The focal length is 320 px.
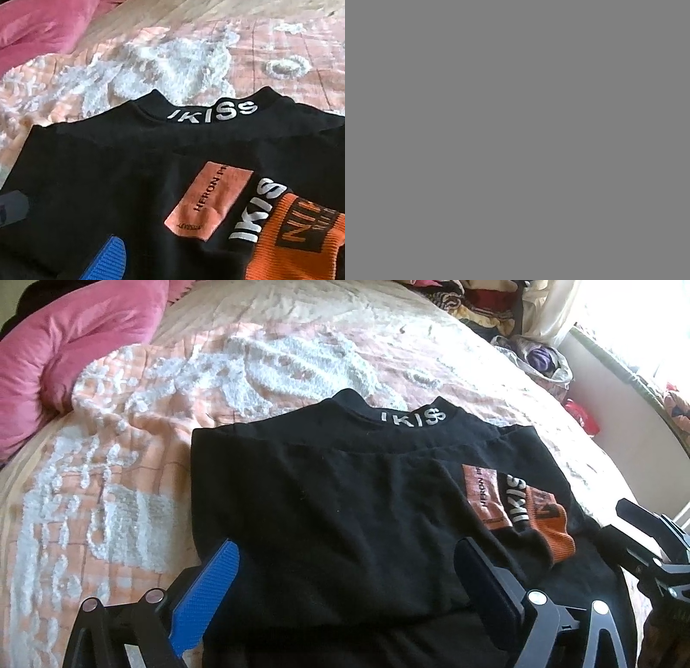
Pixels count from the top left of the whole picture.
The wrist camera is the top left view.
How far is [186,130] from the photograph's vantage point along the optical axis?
302 millimetres

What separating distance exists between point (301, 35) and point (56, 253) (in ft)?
1.540

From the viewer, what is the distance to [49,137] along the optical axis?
0.341 metres

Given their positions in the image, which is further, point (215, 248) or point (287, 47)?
point (287, 47)

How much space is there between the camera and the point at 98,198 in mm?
253

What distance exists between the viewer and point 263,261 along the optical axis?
17.3 centimetres

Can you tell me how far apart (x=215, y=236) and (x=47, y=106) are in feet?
1.271

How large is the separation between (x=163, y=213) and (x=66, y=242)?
79 millimetres

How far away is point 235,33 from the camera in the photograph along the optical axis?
51.9 centimetres

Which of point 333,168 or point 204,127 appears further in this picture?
point 204,127

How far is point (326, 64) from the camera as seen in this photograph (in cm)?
36.8

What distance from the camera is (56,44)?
67.7cm

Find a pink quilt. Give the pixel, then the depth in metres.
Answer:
[16,29], 0.649 metres

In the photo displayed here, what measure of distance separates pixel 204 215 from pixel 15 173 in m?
0.224

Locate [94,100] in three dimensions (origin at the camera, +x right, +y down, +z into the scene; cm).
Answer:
(-11.4, -5.6, 44.7)

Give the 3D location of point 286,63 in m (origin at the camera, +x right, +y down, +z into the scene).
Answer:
(0.148, -0.104, 0.393)

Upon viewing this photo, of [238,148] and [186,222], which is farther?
[238,148]

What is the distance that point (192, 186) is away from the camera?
0.239m
